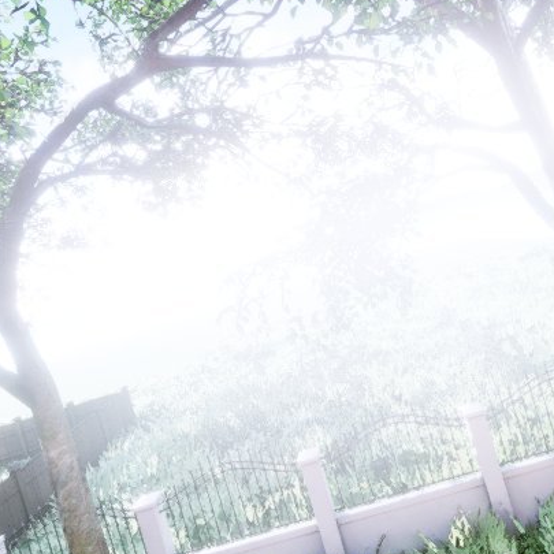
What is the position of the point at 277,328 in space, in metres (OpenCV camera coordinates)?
(0.23, 4.12, 36.59)

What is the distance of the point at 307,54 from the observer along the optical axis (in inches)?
200

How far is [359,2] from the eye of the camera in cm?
477

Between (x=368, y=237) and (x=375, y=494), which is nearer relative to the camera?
(x=368, y=237)

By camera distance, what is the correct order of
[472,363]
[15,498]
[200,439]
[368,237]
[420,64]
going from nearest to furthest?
[420,64] < [368,237] < [15,498] < [472,363] < [200,439]

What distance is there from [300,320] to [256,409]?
42.7ft

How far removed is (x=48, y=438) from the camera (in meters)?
8.57

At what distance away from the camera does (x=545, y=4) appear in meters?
5.05

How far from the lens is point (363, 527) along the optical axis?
878 cm

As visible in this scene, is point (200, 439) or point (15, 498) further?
point (200, 439)

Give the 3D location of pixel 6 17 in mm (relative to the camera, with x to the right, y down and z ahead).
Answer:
(-2551, -2496, 4305)

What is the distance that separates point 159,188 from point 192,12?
17.9 ft

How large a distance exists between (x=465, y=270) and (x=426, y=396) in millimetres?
24392

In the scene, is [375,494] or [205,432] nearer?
[375,494]

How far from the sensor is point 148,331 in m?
80.0

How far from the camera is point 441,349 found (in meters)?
19.3

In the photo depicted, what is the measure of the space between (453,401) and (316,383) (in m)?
7.90

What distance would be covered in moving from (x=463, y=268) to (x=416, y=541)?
1346 inches

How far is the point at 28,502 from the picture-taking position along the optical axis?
15445 mm

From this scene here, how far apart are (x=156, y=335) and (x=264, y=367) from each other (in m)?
45.4

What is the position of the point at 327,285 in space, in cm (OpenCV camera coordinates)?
(93, 12, 768)

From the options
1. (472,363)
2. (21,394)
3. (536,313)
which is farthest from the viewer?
(536,313)

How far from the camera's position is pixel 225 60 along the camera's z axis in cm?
517
